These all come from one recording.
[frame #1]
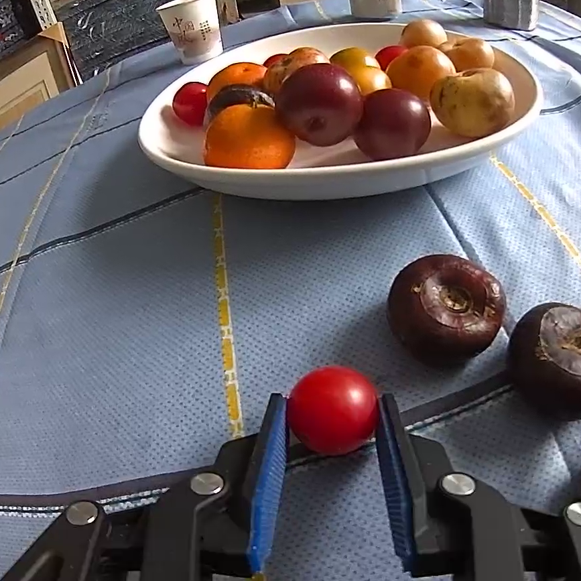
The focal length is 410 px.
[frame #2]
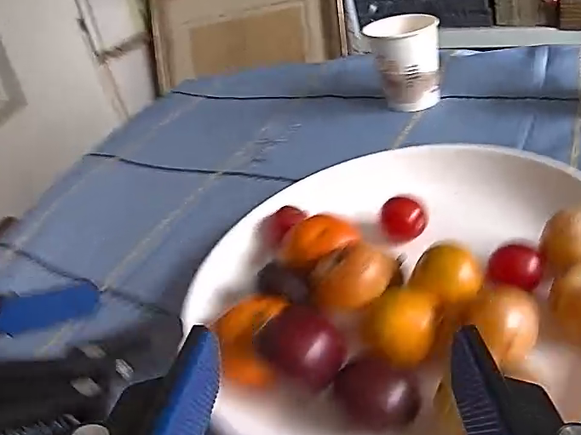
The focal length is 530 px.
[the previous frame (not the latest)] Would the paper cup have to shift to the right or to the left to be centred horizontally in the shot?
right
